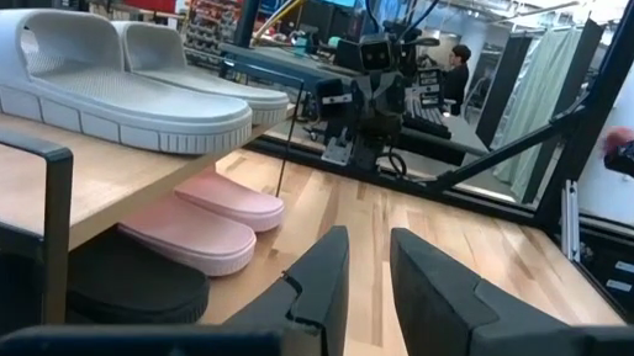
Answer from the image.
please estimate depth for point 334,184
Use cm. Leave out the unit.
58.1
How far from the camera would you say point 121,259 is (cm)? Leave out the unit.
32.0
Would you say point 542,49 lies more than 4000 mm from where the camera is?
No
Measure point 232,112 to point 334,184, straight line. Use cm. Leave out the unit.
33.3
